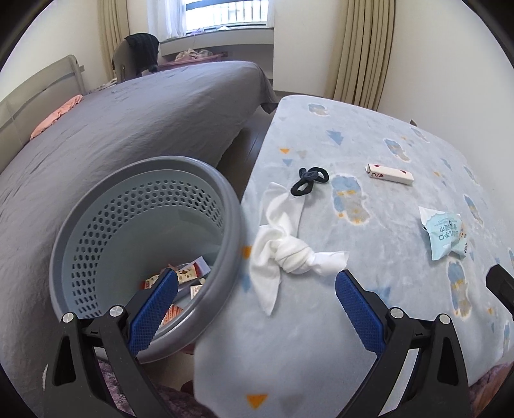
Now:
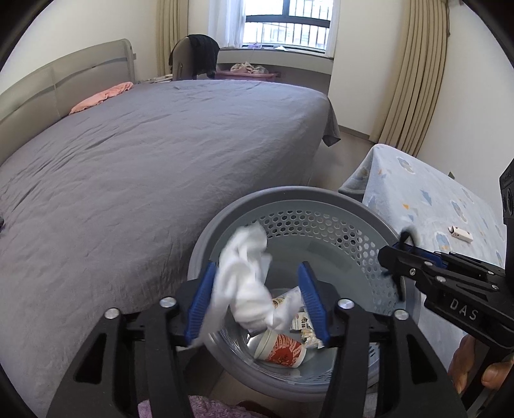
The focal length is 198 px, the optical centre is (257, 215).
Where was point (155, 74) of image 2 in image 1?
[105, 79]
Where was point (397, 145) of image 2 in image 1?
[353, 101]
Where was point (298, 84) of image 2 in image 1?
[246, 59]
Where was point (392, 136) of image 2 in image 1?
[347, 93]
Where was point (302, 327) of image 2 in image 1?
hidden
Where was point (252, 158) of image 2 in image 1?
[125, 146]
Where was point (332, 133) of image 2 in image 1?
[268, 99]
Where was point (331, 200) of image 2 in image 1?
[168, 165]
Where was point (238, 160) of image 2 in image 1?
[110, 152]
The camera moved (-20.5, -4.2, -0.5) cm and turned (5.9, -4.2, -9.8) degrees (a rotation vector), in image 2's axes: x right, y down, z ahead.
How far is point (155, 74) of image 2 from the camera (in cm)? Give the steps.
Same point in image 1: (105, 79)
Lens distortion: too large to triangulate
Depth by eye ≈ 186.2 cm
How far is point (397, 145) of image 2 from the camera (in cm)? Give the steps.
Same point in image 1: (353, 101)
Lens distortion: too large to triangulate
Depth by eye ≈ 148.2 cm
